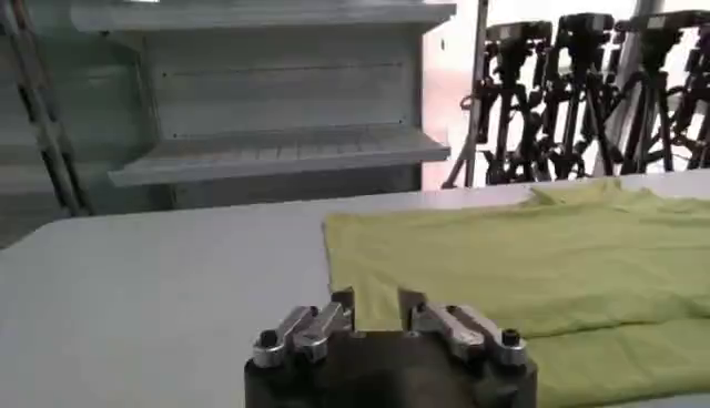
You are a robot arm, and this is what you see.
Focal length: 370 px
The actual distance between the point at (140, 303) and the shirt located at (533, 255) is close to 0.370 metres.
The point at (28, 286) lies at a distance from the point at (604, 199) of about 0.669 metres.
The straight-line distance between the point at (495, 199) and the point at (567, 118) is 0.933 metres.
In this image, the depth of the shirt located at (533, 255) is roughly 0.367 metres.
